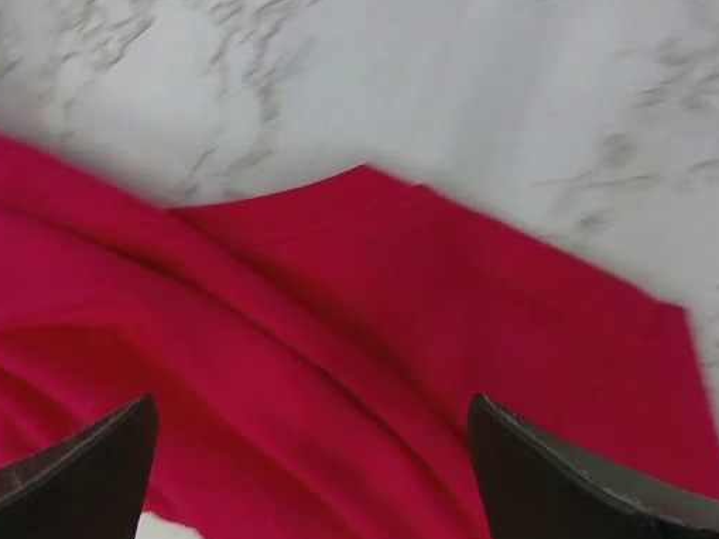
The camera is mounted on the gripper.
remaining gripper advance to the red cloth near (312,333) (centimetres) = 7
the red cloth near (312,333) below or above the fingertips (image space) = above
